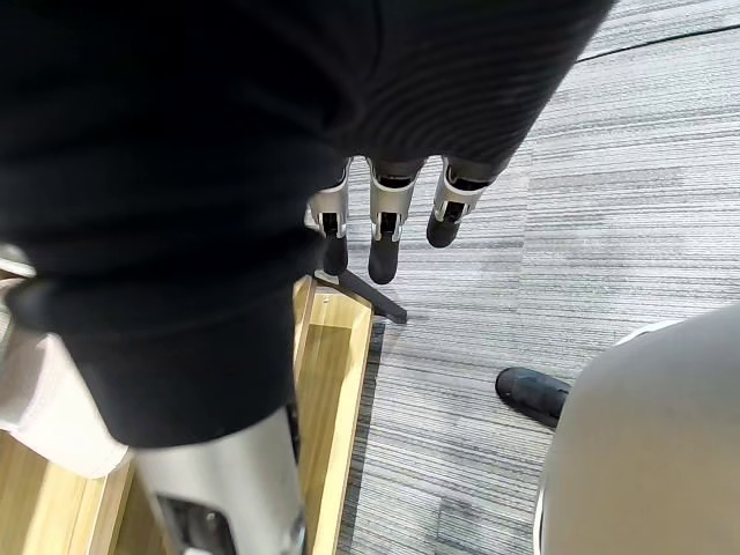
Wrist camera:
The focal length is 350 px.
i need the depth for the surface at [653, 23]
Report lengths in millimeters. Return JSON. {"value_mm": 565}
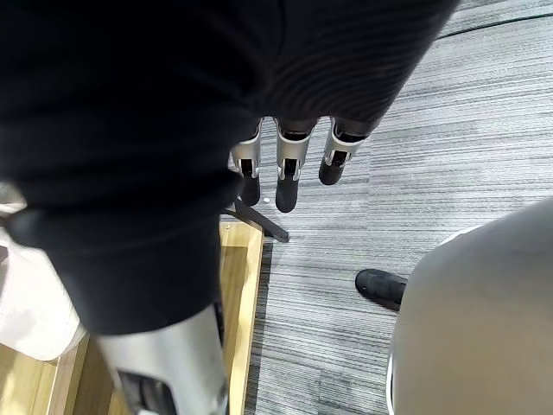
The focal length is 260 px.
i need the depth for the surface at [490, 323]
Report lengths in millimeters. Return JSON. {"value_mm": 113}
